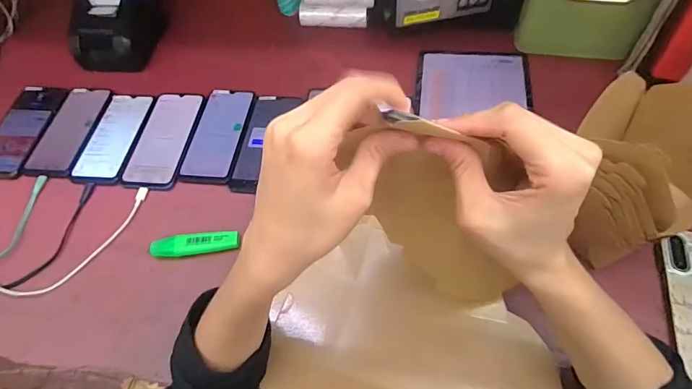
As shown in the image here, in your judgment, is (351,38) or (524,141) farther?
(351,38)

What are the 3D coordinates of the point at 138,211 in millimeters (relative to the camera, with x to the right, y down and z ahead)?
(-274, 22, 541)

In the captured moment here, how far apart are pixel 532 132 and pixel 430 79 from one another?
0.442 metres

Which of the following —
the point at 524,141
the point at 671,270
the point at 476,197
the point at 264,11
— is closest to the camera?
the point at 524,141

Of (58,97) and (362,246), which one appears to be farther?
(58,97)

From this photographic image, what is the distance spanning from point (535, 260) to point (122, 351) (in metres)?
0.446

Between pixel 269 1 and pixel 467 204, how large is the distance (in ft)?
2.246

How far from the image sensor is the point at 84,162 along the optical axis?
585mm

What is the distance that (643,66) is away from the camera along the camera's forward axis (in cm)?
54.6

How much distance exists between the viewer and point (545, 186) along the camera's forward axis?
0.198 m

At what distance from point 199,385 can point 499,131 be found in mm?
303

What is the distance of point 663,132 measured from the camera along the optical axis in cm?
39.4

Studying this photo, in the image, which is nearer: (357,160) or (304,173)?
(304,173)

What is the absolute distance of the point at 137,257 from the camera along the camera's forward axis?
1.643 feet

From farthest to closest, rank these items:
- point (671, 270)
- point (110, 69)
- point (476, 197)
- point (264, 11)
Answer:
point (264, 11) > point (110, 69) > point (671, 270) > point (476, 197)

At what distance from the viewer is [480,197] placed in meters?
0.217

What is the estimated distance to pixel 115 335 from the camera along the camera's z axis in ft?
1.532

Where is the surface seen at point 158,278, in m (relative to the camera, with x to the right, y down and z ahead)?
(-0.225, 0.101, 0.492)

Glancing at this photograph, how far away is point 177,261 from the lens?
502 mm

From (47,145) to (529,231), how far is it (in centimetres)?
67.4

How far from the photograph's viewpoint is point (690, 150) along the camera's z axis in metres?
0.381

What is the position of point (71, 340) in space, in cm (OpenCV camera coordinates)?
(-30.7, 16.3, 45.9)

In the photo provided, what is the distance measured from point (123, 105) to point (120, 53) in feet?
0.306
